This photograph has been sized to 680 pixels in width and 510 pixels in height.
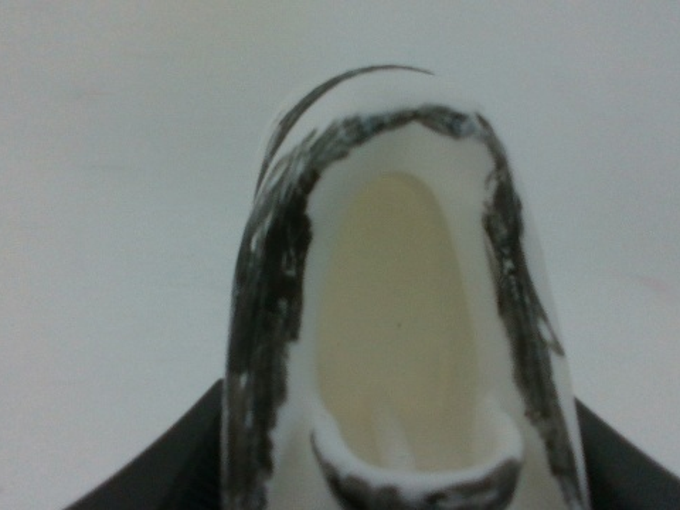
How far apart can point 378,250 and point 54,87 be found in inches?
8.56

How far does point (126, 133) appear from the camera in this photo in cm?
28.0

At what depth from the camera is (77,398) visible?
0.282 meters

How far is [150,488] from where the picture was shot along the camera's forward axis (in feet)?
0.254

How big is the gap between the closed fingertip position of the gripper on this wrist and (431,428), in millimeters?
10

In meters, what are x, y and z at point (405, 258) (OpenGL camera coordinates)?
(0.012, -0.001, -0.120)

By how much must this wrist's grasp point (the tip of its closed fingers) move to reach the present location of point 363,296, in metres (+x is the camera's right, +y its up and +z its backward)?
(-0.004, 0.024, 0.000)

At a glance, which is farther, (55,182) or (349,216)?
(55,182)

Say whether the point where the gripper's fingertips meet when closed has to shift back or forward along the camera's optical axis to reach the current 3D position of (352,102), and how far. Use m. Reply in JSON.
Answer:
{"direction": "forward", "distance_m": 0.160}

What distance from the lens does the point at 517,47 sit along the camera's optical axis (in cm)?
28.4

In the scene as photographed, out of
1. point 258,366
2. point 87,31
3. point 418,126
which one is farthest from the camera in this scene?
point 87,31

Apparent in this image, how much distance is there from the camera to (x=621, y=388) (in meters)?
0.287

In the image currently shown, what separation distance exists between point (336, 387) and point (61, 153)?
0.215 m

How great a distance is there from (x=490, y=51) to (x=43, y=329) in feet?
0.756

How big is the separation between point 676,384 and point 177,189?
0.238 meters

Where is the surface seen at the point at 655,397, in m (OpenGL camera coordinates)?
(0.141, -0.064, -0.287)

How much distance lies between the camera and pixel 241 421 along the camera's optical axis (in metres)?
0.102

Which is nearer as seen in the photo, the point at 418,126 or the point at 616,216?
the point at 418,126

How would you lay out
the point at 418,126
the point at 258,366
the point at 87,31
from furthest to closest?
1. the point at 87,31
2. the point at 418,126
3. the point at 258,366

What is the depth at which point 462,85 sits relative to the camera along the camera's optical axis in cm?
28.3

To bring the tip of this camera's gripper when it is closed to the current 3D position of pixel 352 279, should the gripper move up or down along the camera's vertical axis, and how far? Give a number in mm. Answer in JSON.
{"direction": "up", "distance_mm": 27}

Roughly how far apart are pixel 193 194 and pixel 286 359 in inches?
7.78

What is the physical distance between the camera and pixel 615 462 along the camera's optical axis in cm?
8.6

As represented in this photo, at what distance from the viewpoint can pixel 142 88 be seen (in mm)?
280

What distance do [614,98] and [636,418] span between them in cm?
14.3

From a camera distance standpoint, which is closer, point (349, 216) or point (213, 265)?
point (349, 216)

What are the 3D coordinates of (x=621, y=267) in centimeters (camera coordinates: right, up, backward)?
(12.6, -0.5, -28.6)
